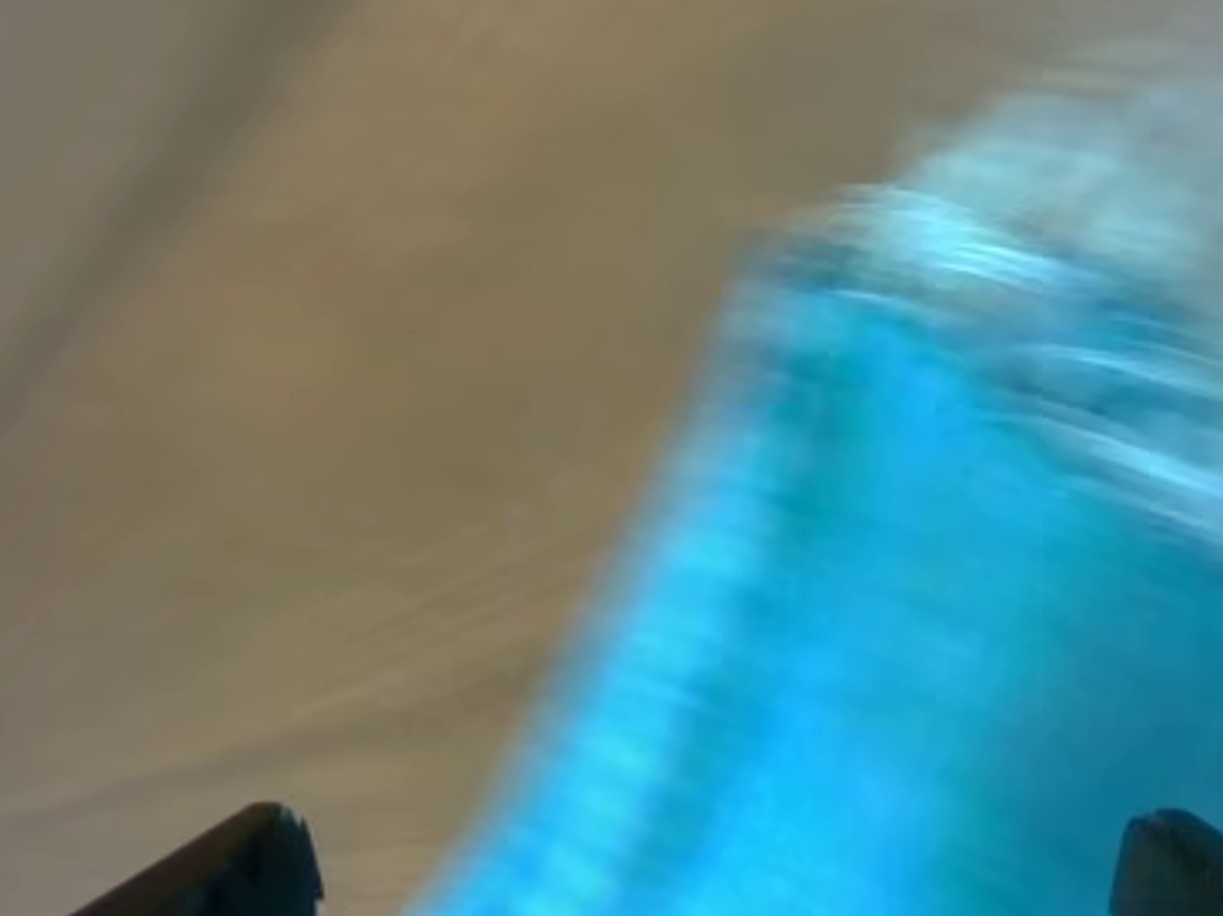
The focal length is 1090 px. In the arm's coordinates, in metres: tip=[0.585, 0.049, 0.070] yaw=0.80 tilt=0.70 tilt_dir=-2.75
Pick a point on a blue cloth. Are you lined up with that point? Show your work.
Blue cloth: at (917, 666)
Spot straight below the gripper: (1029, 653)
Gap right in the image: about -0.017 m
Gap up in the image: about -0.005 m
Image right, in the arm's axes = (cos(yaw), sin(yaw)) = (cos(0.80), sin(0.80)) = (0.697, 0.717)
Image up, in the arm's axes = (-sin(yaw), cos(yaw)) = (-0.717, 0.697)
Move = gap right * image right + gap up * image up = -0.017 * (0.697, 0.717) + (-0.005) * (-0.717, 0.697) = (-0.008, -0.016) m
Target = tip + move = (0.585, 0.049) + (-0.008, -0.016) = (0.577, 0.033) m
Length of the move = sqrt((-0.008)^2 + (-0.016)^2) = 0.018 m
Lined up (within 0.02 m)? 0.018 < 0.02, so yes
